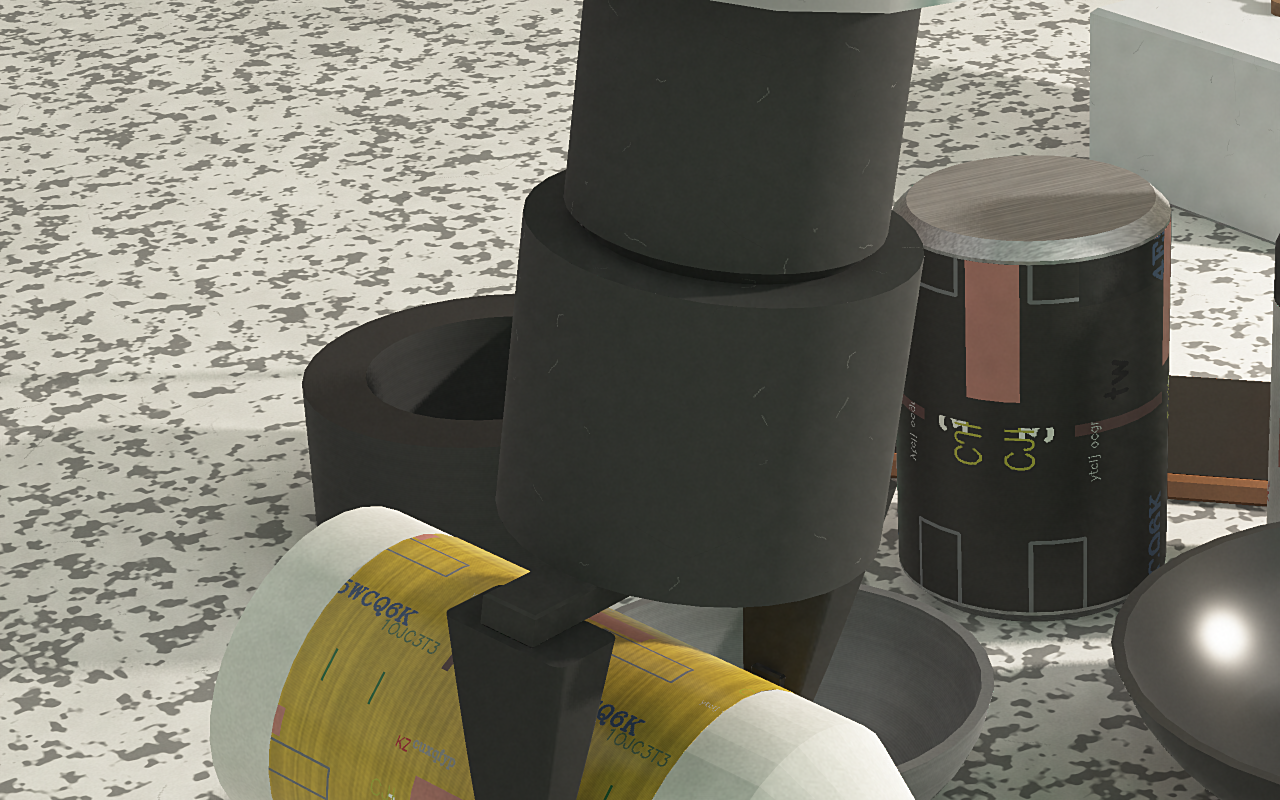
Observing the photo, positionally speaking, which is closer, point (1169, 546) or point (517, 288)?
point (517, 288)

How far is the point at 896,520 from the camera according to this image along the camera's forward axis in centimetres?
90.8

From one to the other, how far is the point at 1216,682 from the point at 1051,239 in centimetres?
12.0

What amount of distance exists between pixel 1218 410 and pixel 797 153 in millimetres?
492

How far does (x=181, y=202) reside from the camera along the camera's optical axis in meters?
1.19

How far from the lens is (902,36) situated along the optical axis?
48.5cm

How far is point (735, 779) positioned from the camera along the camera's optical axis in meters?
0.52

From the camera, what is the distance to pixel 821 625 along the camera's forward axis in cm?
56.8

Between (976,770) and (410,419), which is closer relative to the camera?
(976,770)

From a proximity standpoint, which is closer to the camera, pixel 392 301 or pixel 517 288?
pixel 517 288

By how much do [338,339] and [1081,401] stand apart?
0.770ft

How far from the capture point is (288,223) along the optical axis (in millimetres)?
1164

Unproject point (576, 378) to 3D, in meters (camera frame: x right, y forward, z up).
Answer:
(-0.010, 0.497, 0.003)

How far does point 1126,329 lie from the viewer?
2.674 feet

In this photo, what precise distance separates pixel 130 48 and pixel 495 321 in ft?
1.61

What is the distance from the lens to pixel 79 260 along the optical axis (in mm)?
1140

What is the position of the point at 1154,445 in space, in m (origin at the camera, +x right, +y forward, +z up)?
(0.138, 0.839, -0.012)
